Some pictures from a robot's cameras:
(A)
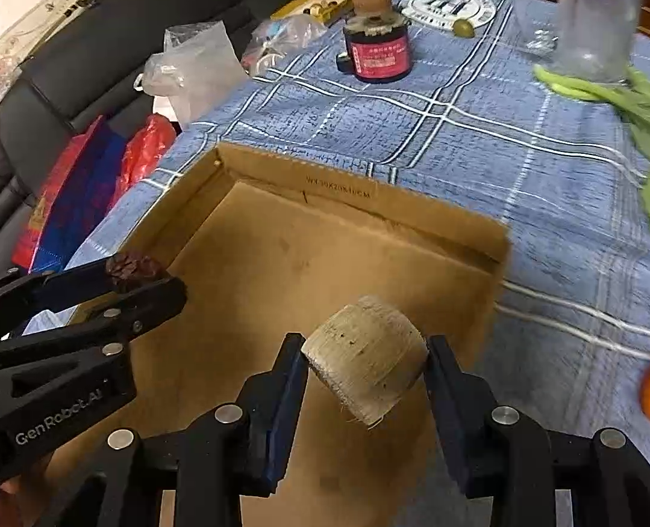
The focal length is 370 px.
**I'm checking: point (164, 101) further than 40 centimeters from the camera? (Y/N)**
Y.

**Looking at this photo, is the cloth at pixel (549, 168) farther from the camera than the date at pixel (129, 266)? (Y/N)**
Y.

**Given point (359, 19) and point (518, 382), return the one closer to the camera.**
point (518, 382)

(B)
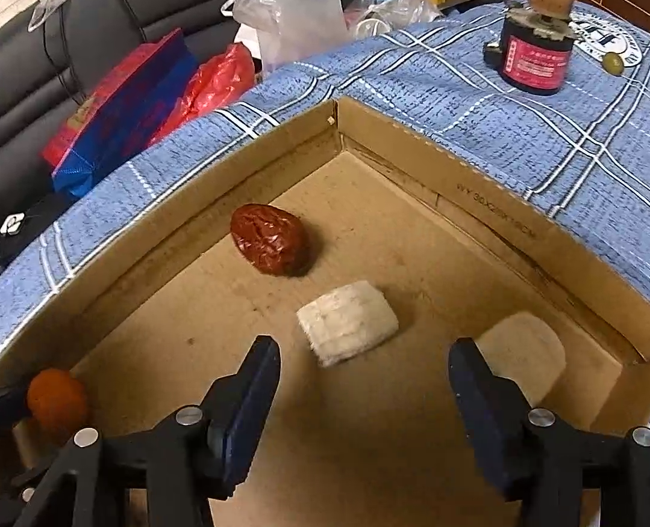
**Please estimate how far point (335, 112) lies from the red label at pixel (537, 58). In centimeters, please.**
15.8

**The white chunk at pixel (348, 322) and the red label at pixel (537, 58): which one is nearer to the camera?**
white chunk

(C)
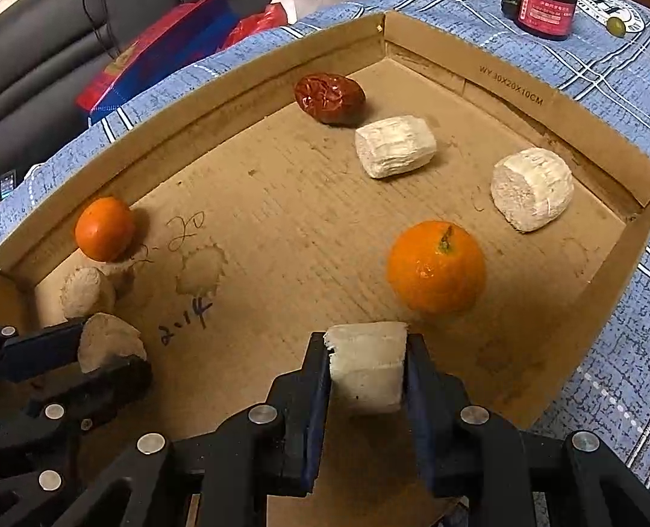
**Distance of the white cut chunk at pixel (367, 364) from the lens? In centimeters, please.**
10.6

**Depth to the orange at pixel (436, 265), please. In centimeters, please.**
11.8

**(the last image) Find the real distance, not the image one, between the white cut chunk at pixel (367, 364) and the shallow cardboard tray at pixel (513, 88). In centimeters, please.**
16.2

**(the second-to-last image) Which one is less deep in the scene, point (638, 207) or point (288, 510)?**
point (288, 510)

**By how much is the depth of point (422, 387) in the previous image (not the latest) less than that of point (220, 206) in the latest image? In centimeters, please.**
4.0

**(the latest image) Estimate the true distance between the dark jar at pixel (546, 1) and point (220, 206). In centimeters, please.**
30.5

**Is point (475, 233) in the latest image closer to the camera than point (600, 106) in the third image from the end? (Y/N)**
Y.

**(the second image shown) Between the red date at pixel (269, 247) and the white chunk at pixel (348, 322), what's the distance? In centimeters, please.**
4.8

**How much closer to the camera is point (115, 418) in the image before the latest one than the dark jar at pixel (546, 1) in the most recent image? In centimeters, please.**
6.6

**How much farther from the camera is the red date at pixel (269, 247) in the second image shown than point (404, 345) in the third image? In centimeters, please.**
4.5

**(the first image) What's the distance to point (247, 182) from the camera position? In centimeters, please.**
26.3

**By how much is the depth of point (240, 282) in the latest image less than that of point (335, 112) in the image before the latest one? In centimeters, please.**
3.2

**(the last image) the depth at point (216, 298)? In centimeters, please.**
15.3

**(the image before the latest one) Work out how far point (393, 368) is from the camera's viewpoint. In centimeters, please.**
14.3

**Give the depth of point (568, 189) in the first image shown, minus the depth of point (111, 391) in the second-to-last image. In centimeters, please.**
4.6

